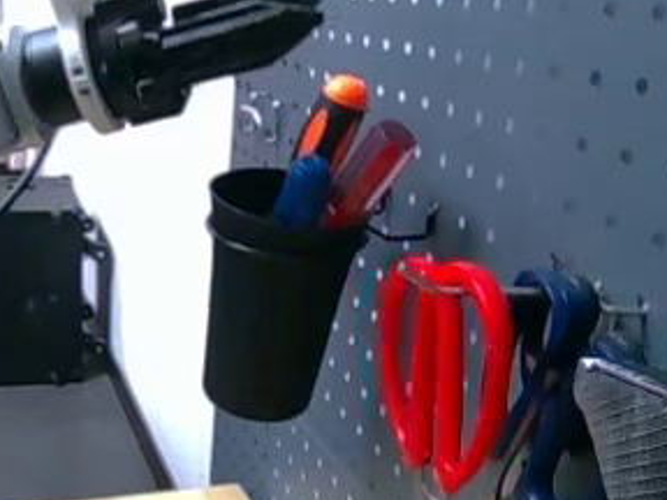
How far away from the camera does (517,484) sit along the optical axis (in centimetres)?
33.9

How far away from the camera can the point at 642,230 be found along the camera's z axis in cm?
33.5

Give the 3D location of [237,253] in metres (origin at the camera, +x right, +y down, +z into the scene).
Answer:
(-0.045, 0.002, 0.425)

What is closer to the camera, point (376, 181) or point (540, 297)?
point (540, 297)

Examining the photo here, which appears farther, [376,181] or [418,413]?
[376,181]

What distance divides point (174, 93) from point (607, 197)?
20.4cm

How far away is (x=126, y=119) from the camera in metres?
0.445

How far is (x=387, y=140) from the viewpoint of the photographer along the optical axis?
403 mm

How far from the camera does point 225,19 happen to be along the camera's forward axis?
432mm

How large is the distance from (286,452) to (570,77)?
38.1 centimetres

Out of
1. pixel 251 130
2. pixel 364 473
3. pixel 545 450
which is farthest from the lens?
pixel 251 130

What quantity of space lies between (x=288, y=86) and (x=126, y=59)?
0.201 meters

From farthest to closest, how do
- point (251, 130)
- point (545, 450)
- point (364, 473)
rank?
point (251, 130) → point (364, 473) → point (545, 450)

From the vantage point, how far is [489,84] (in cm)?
41.1

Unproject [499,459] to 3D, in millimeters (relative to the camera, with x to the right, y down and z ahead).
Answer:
(61, 79, 349)

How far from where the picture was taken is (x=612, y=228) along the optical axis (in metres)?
0.347

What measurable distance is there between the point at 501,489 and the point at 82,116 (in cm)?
26.6

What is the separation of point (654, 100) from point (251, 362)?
0.219m

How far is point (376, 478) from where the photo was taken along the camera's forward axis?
53.1 cm

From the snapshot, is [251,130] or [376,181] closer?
[376,181]

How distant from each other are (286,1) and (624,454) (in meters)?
0.362

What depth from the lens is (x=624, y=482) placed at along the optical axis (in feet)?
0.332

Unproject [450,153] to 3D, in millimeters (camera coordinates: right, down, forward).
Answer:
(52, -44, 441)
